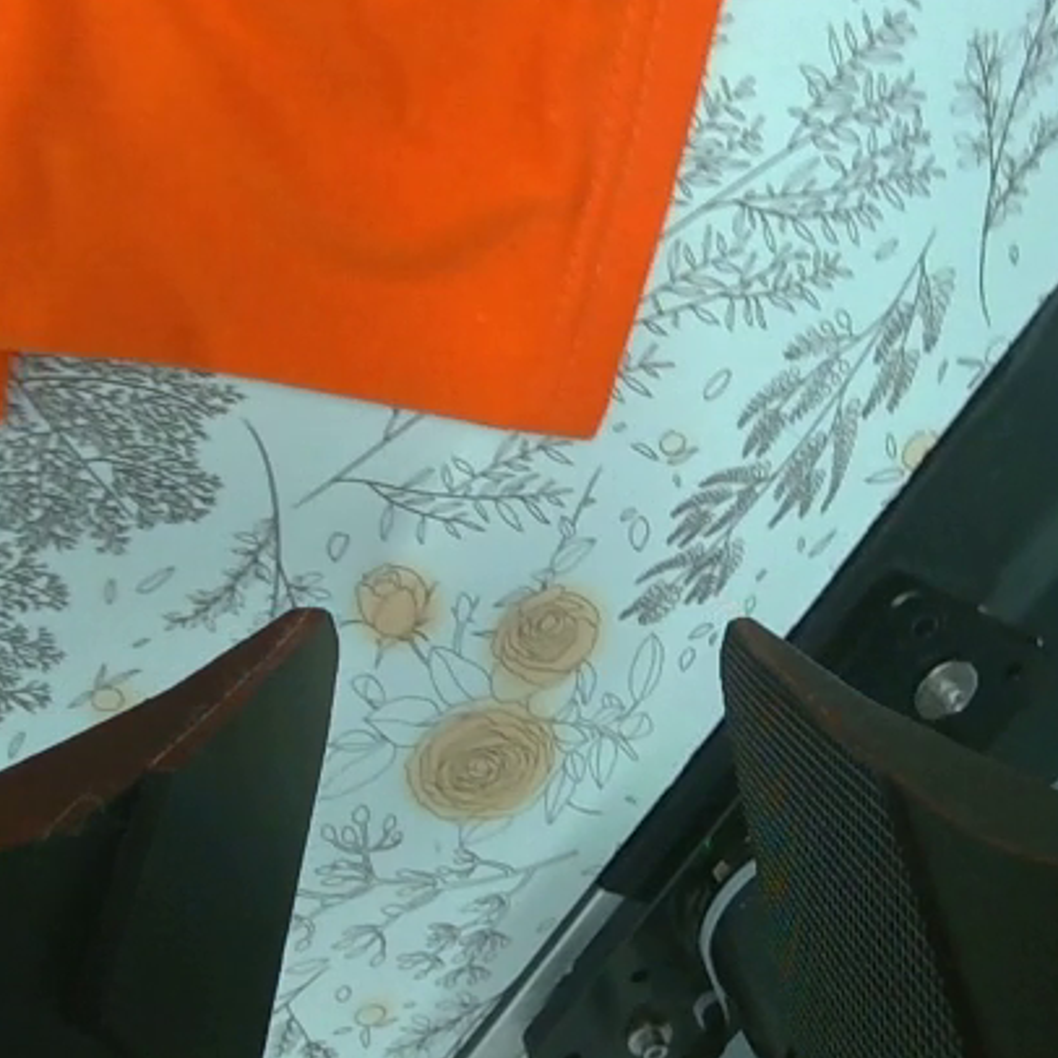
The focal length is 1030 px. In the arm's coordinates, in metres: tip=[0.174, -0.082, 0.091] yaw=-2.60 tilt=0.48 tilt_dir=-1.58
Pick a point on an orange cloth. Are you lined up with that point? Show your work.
Orange cloth: pixel (327, 131)
Where the gripper would land: (427, 430)
Gap right in the image: about -0.017 m
Gap up in the image: about 0.061 m
Image right, in the arm's axes = (cos(yaw), sin(yaw)) = (cos(-2.60), sin(-2.60)) = (-0.857, -0.516)
Image up, in the arm's axes = (-sin(yaw), cos(yaw)) = (0.516, -0.857)
Move = gap right * image right + gap up * image up = -0.017 * (-0.857, -0.516) + 0.061 * (0.516, -0.857) = (0.046, -0.044) m
Goal = tip + move = (0.174, -0.082) + (0.046, -0.044) = (0.220, -0.126) m
Length of the move = sqrt(0.046^2 + (-0.044)^2) = 0.064 m
Lined up (within 0.02 m)? 0.064 >= 0.02, so no
